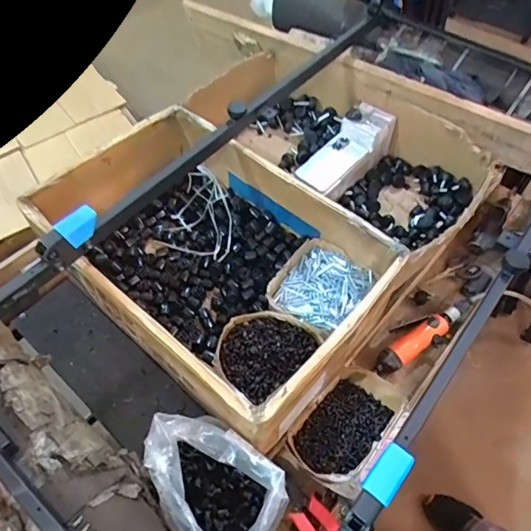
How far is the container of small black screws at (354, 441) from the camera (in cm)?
66.1
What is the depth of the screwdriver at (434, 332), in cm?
81.1
